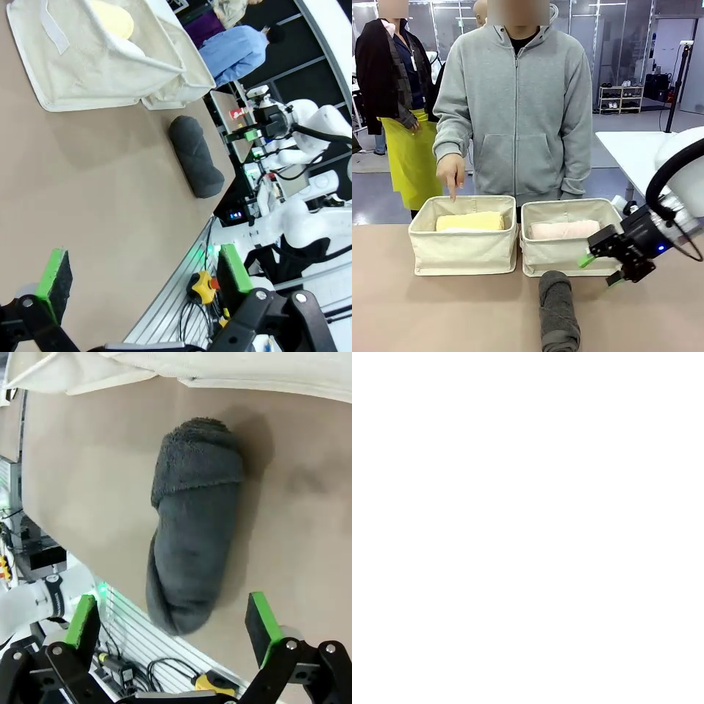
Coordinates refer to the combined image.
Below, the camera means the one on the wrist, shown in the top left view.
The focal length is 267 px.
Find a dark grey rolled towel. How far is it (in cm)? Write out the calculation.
Pixel: (197, 156)
Edge pixels: (177, 117), (213, 196)
Apparent size = √((213 - 177)² + (196 - 117)²) = 87 px
Physical size ≈ 21.0 cm
Depth = focal length × physical size / apparent size = 267 × 21.0 / 87 = 64.4 cm
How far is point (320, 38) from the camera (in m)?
3.12
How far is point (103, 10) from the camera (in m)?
0.42
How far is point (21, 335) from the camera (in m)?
0.09
